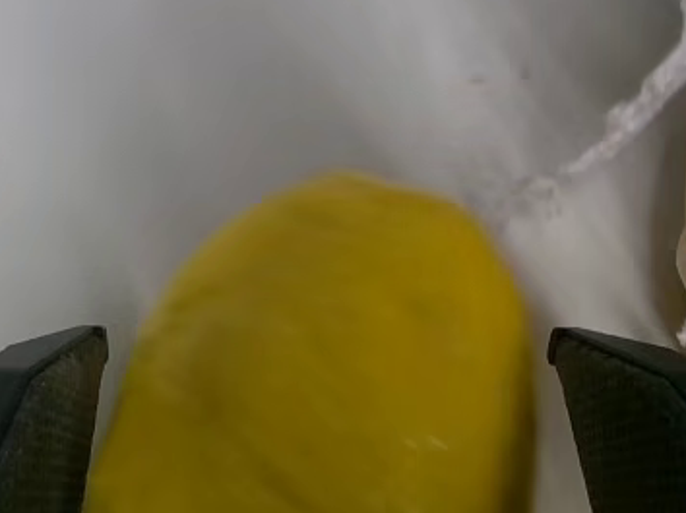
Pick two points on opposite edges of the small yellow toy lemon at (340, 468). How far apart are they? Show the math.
Actual size ≈ 5.0 cm
Edge pixels: (99, 450), (533, 484)
Size in the image = √((533 − 99)² + (484 − 450)²) = 435 px
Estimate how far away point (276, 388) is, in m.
0.076
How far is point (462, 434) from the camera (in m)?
0.078
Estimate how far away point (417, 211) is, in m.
0.092
